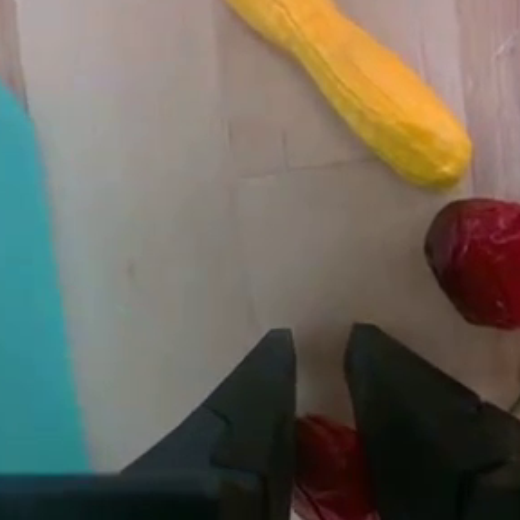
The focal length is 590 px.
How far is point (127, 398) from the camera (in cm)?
12.2
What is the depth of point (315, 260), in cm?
11.0
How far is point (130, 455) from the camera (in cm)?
12.3
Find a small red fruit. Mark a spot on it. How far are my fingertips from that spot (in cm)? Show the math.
Where the fingertips would meet: at (323, 349), depth ≈ 10.9 cm
Small red fruit: at (495, 255), depth ≈ 8.9 cm
Ahead = object depth - fingertip depth = 8.9 - 10.9 = -2.0 cm
Right of the fingertips ≈ 2.4 cm
Down from the fingertips ≈ -1.8 cm
Total distance = sqrt(ahead^2 + right^2 + down^2) = sqrt((-2.0)^2 + 2.4^2 + (-1.8)^2) = 3.6 cm
